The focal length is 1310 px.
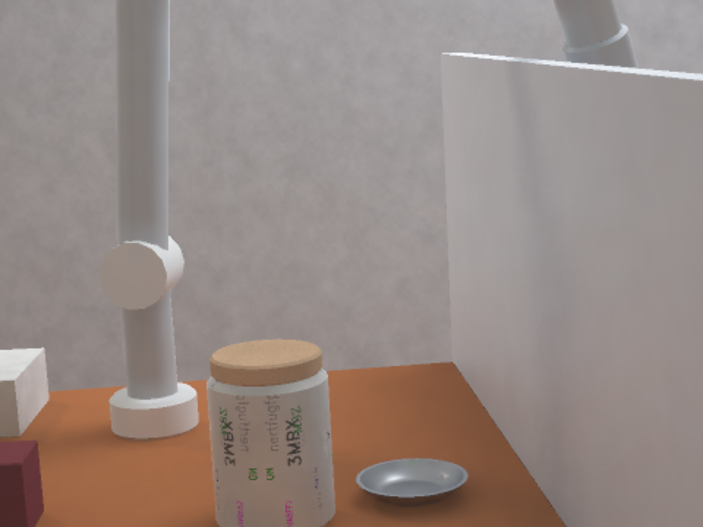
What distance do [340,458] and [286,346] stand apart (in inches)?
7.07

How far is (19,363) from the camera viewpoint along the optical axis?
125.7cm

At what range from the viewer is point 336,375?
53.76 inches

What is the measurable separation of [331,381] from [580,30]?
47.9 centimetres

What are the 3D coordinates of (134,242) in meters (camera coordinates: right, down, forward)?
(-0.191, -0.019, 1.152)

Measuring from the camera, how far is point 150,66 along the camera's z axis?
113.2 centimetres

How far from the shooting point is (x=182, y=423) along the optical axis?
1.18m

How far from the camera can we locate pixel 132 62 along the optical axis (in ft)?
3.71

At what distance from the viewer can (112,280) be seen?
3.795ft

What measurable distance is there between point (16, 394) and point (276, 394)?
39.3 centimetres

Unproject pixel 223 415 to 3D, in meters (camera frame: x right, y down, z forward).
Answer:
(-0.090, 0.106, 0.921)

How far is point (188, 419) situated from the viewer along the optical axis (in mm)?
1189

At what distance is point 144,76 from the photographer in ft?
3.71

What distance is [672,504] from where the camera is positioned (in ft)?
2.27

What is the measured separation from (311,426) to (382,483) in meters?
0.12

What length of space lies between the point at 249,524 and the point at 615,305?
0.32m

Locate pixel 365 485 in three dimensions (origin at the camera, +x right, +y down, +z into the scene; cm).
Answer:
(1.1, 17.0, 100.3)
